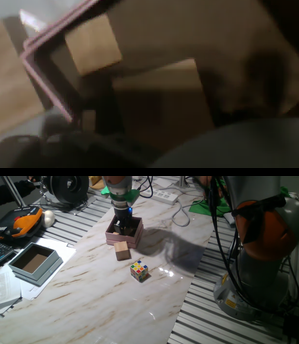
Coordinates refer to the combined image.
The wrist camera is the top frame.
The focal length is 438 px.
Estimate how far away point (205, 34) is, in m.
0.298
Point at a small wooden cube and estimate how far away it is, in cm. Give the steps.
Pixel: (92, 43)
Endpoints: (84, 24), (102, 68)
Size in the image = √((102 - 84)² + (68 - 24)²) = 48 px
Physical size ≈ 3.0 cm
Depth = focal length × physical size / size in the image = 438 × 3.0 / 48 = 27.4 cm
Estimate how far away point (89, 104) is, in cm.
28.6
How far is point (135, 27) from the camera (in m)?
0.298
